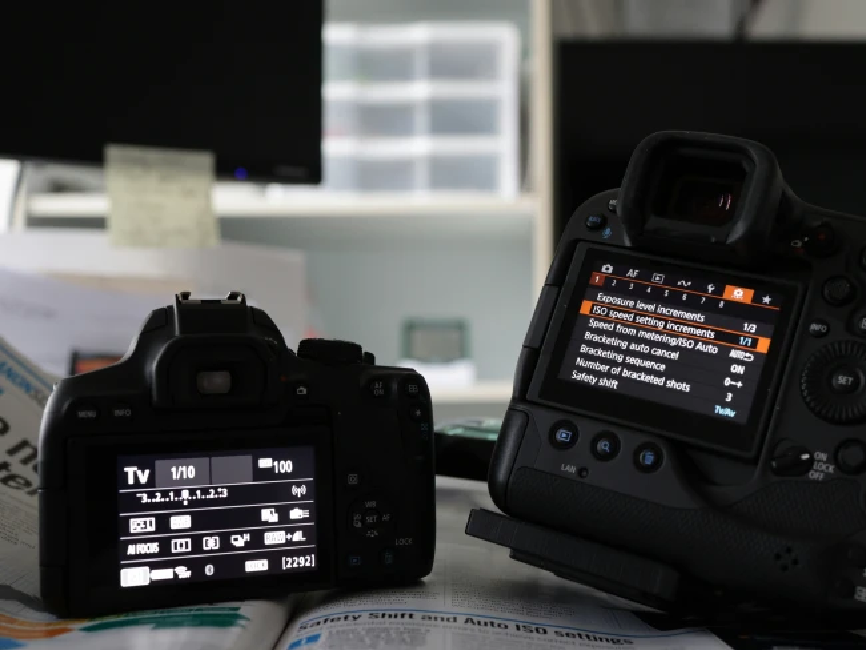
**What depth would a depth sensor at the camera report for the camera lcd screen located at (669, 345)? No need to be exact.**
approx. 0.50 m

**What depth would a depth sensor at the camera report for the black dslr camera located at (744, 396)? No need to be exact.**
approx. 0.49 m

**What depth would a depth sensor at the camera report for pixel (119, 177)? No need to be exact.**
approx. 0.73 m

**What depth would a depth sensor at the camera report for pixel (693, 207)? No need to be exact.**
approx. 0.51 m

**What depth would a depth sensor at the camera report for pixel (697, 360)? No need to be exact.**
approx. 0.50 m

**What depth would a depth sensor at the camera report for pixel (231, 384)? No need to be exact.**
approx. 0.49 m

